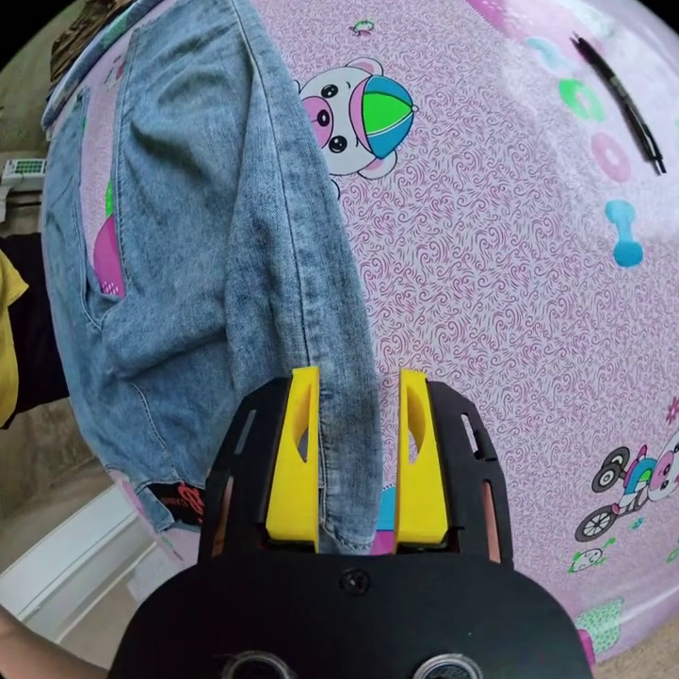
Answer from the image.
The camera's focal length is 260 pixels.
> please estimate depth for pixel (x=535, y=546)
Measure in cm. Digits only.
18.2
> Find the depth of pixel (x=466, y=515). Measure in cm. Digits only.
5.5
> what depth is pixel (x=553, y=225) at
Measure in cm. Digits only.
14.3
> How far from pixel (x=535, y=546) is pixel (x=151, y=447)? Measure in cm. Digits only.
52.7
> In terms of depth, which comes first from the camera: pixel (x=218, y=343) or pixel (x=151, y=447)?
pixel (x=218, y=343)
